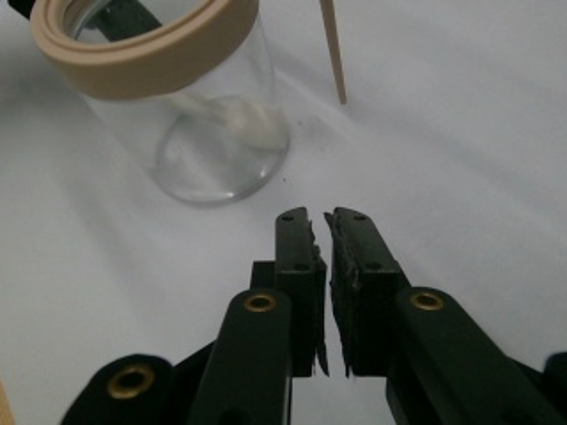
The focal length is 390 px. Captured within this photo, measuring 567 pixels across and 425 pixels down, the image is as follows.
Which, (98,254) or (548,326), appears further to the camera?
(98,254)

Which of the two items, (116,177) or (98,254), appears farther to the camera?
(116,177)

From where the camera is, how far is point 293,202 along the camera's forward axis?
0.19 metres

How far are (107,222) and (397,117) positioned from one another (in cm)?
16.2

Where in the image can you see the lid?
(147, 73)

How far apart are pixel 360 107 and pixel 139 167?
0.13 m

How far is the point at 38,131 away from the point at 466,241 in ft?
0.84

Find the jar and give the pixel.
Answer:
[179,107]

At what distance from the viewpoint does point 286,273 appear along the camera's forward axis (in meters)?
0.07

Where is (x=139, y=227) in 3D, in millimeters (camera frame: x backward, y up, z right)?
(-197, -8, -74)

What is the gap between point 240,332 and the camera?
61 mm

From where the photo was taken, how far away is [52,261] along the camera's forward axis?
19.6 centimetres

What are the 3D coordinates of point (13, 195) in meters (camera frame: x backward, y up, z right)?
(-0.222, 0.010, -0.155)

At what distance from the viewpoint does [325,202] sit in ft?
0.61

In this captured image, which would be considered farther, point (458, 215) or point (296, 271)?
point (458, 215)

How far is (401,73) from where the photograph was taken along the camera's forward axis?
0.22 metres

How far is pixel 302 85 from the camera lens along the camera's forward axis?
0.23m

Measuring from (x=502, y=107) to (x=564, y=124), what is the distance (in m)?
0.03

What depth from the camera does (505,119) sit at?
19.1 cm
